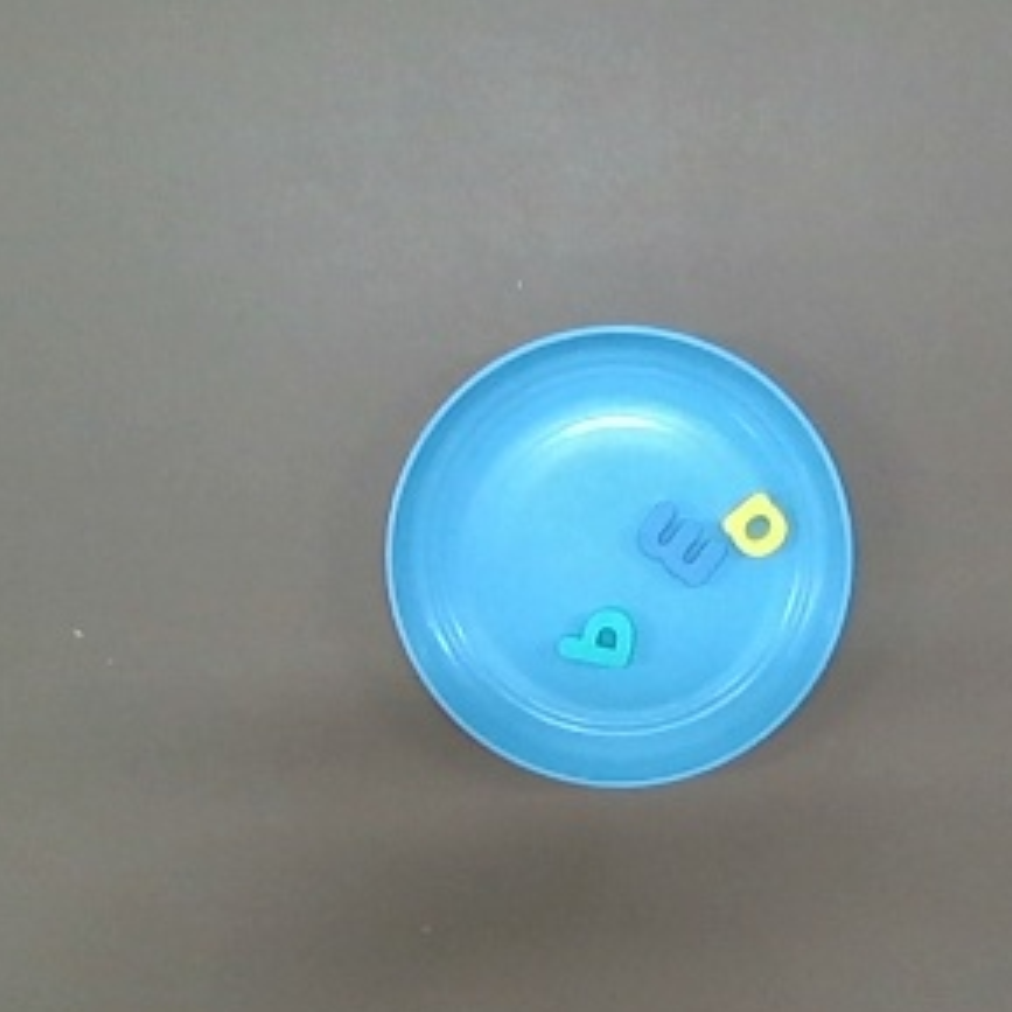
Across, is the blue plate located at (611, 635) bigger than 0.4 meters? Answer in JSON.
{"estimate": false}
